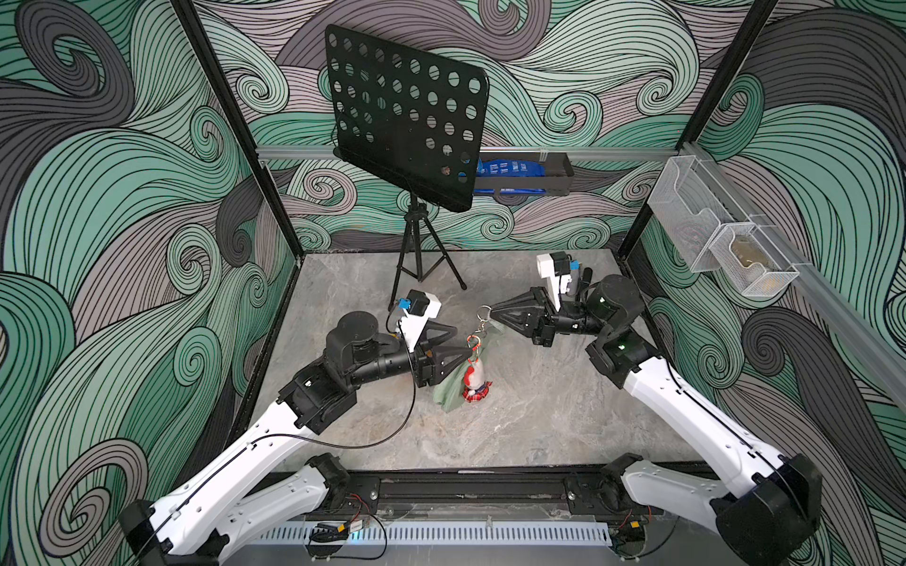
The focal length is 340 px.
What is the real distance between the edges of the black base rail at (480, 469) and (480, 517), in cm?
9.0
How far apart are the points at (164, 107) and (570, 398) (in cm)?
112.0
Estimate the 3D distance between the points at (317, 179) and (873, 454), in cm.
133.1
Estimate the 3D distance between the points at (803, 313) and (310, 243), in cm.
133.3
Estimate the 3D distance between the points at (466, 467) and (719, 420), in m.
0.530
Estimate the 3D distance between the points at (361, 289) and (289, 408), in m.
0.695
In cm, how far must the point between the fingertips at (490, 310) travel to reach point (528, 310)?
6.7
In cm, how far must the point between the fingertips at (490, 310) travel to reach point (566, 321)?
12.7
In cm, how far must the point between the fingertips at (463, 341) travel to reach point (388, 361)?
14.2
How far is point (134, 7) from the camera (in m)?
0.624
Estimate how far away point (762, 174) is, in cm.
73.1
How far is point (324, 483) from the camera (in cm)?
62.6
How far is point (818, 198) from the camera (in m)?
0.623
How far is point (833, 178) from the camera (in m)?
0.598
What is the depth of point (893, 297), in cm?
51.9
